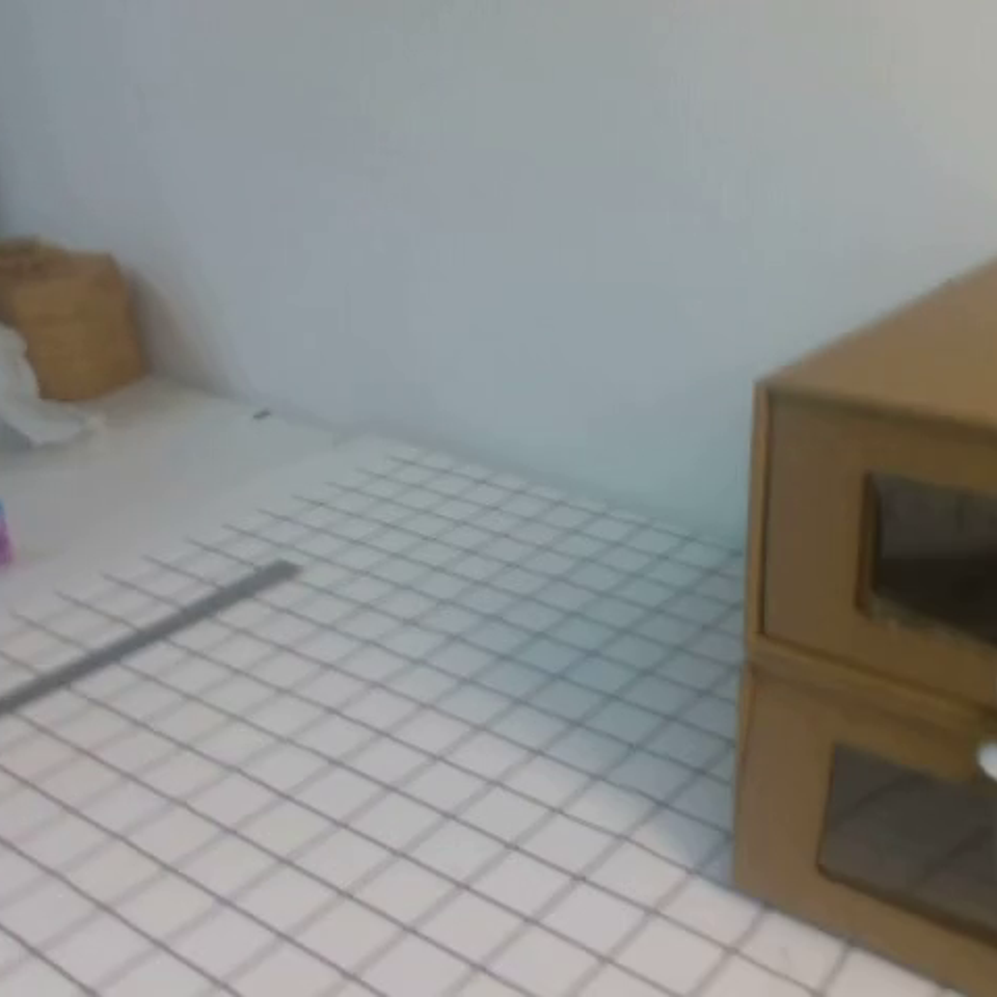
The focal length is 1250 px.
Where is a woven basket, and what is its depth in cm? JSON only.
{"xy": [65, 300], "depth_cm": 136.0}
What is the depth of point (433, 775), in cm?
75.7
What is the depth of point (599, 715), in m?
0.818
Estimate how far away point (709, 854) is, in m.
0.687
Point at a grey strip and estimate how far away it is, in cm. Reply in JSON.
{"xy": [277, 572], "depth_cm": 101.5}
